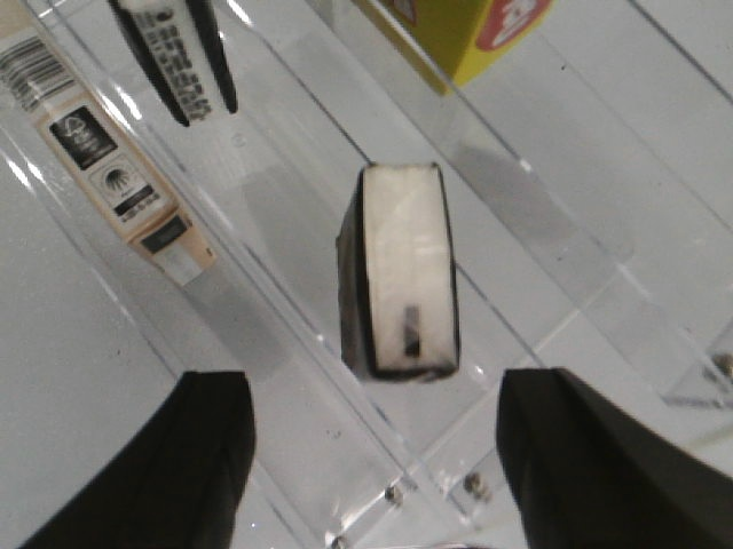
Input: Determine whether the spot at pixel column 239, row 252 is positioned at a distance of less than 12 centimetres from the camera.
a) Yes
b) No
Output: b)
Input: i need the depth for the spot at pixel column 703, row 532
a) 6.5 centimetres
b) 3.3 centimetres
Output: a)
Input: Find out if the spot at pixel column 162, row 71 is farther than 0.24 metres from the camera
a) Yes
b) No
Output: b)
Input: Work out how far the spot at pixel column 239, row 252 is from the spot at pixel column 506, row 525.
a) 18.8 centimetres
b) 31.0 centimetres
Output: a)
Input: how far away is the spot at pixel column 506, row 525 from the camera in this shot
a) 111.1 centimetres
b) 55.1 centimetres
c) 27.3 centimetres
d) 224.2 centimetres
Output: c)
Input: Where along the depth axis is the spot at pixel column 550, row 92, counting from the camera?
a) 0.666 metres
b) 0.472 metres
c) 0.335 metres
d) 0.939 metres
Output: c)
